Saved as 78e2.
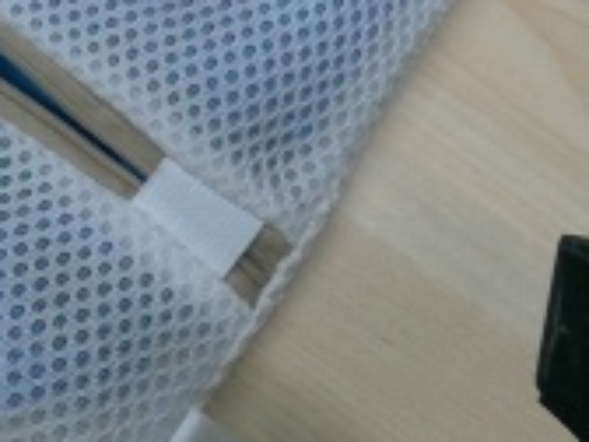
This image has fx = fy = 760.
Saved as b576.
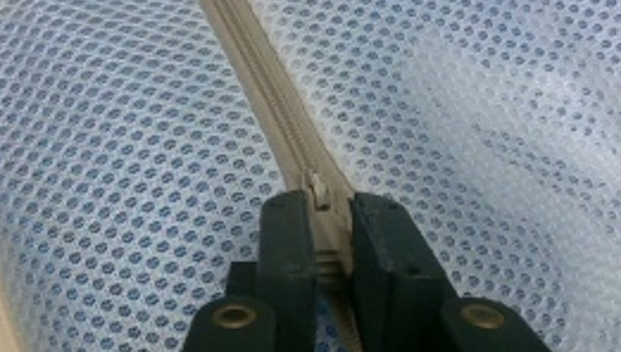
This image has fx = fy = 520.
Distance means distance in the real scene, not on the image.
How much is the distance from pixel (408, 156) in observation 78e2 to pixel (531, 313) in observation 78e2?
4.3 cm.

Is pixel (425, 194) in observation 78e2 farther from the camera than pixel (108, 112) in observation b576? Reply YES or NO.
YES.

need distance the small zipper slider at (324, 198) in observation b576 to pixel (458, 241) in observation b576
3.7 cm.

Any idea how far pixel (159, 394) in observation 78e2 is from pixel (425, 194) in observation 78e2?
7.5 cm.

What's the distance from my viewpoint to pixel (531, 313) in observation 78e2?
17.3 cm.

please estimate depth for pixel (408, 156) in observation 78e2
17.9 cm.

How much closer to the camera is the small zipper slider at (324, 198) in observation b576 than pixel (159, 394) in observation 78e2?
4.8 cm.

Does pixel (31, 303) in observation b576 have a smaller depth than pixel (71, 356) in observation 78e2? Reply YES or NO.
YES.

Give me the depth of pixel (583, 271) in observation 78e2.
9.4 cm.

